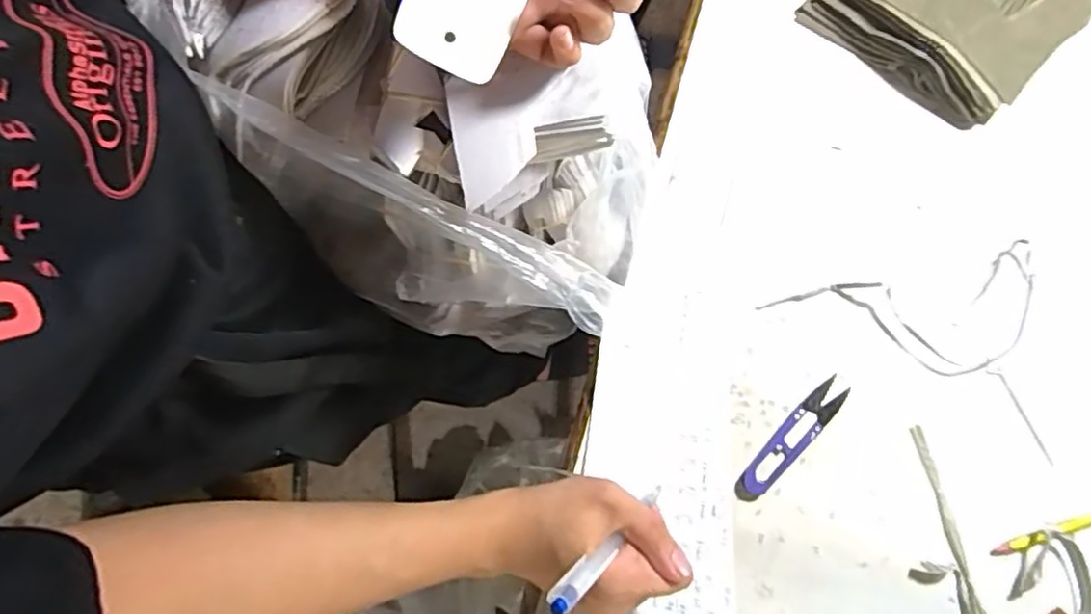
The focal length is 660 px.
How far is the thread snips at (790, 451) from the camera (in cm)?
47.4
